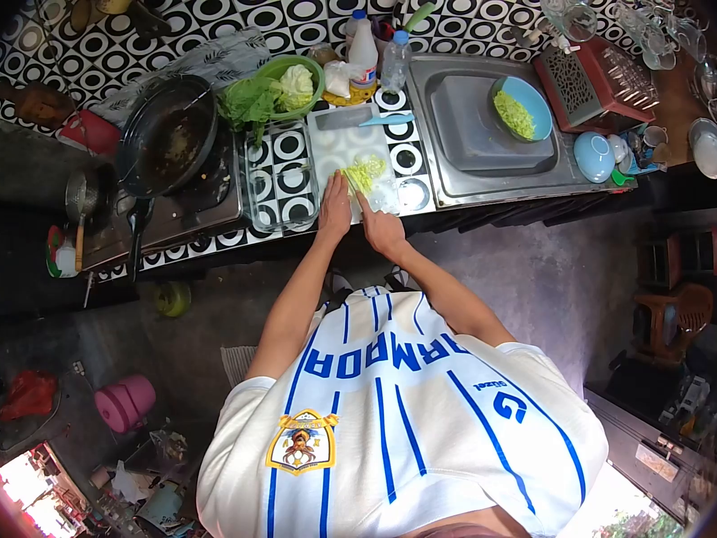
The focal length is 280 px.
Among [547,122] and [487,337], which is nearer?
[487,337]

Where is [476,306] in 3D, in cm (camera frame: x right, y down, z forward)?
(19.9, 6.4, 43.5)

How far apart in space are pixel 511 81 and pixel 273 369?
1016mm

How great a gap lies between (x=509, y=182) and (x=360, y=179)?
17.21 inches

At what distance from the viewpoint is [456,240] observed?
152.8cm

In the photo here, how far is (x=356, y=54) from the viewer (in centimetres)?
50.9

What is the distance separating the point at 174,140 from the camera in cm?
53.2

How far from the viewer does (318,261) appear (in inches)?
20.56

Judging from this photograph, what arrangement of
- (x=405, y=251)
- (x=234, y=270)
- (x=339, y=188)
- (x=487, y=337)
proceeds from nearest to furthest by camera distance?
(x=487, y=337) → (x=405, y=251) → (x=339, y=188) → (x=234, y=270)

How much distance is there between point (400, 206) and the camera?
699 mm

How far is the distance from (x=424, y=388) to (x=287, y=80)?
0.766 m

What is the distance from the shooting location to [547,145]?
2.104 ft

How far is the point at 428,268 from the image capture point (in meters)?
0.509

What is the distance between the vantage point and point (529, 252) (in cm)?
154.7

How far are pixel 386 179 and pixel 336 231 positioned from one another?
217mm

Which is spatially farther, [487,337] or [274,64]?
[274,64]

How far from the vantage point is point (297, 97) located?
1.831 feet

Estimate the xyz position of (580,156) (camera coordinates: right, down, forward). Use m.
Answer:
(0.771, -0.384, 0.660)

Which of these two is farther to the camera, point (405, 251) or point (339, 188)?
point (339, 188)

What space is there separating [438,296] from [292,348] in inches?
10.65

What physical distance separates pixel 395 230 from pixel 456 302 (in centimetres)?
22.6

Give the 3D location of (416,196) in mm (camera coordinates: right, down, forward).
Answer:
(153, -190, 696)

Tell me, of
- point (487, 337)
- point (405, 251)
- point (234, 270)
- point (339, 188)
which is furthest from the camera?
point (234, 270)
